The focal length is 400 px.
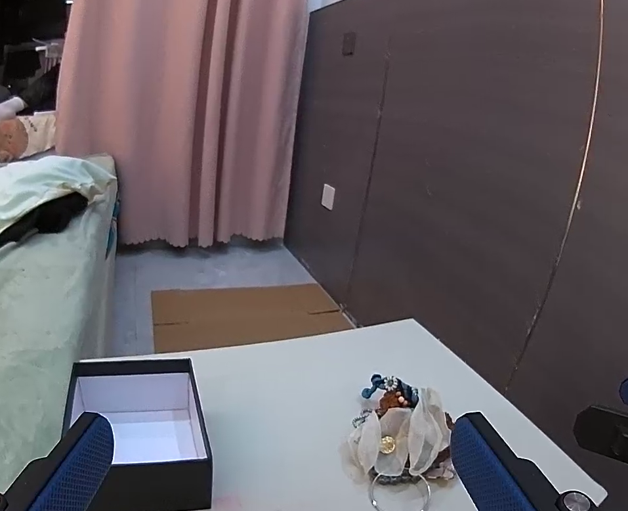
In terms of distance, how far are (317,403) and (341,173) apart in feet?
3.95

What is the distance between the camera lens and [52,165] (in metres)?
0.77

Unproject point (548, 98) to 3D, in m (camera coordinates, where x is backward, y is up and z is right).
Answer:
(-0.679, 0.328, 0.479)

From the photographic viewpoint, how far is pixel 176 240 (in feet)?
5.68

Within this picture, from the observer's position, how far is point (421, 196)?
107.9 centimetres

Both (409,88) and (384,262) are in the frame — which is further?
(384,262)

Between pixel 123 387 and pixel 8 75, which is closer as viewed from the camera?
pixel 123 387

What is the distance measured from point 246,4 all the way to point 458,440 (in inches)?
69.50

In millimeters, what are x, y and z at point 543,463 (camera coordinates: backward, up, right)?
(-315, -197, 234)

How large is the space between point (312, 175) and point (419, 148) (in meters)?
0.70

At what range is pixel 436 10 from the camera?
0.95 m

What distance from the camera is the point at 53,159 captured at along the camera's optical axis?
0.80 meters

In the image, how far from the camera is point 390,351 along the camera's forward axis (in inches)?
19.04

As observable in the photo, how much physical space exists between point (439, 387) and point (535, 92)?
65.4cm

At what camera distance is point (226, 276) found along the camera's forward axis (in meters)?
1.65

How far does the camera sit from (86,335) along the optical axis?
1.560 feet

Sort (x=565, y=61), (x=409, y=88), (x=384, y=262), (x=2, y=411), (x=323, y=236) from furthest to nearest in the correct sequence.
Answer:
(x=323, y=236) → (x=384, y=262) → (x=409, y=88) → (x=565, y=61) → (x=2, y=411)

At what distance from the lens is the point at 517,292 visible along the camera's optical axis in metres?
0.78

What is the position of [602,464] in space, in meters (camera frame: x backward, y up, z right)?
(-0.523, -0.357, 0.542)

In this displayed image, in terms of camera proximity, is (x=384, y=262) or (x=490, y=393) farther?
(x=384, y=262)

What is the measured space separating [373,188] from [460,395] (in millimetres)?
958

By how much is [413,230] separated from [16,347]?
0.99 m

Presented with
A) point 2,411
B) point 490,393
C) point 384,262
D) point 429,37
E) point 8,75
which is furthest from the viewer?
point 8,75
